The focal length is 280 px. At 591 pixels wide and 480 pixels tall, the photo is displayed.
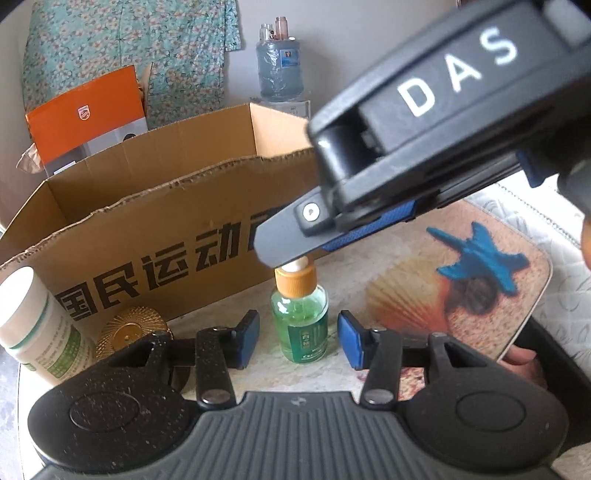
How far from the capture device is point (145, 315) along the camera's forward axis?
163 mm

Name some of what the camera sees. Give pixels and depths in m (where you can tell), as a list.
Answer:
- green label (66, 356)
- gold ribbed disc (129, 328): 0.154 m
- cardboard box (166, 221): 0.163 m

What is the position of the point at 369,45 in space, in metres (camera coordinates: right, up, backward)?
(0.569, 1.626, -1.667)

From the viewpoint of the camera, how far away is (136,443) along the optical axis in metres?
0.040

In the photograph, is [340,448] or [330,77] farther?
[330,77]

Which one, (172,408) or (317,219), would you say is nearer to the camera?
(172,408)

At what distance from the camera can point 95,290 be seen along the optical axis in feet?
0.523

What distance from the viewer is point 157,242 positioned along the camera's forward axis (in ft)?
0.551

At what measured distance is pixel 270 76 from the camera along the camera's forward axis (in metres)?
1.394

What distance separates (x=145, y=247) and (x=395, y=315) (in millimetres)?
193

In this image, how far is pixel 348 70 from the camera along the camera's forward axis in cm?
174.4

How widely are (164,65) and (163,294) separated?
1667 millimetres

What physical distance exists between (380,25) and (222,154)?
2211 millimetres

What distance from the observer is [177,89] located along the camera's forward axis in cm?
134.1

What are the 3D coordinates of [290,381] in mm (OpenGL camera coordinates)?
(-5, -88, -172)

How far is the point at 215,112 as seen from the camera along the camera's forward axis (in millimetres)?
332

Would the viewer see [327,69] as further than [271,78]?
Yes

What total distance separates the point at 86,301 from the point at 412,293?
0.264 m
